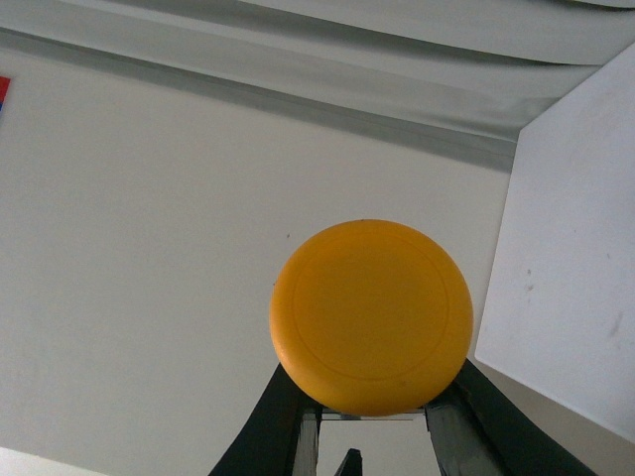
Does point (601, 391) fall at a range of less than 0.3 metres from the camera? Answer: no
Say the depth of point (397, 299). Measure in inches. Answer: ~2.7 inches
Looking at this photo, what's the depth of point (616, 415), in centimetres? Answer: ~41.5 centimetres
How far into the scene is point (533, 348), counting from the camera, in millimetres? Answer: ~597 millimetres
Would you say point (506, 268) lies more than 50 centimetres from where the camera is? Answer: yes
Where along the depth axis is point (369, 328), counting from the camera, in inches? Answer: ~2.6 inches
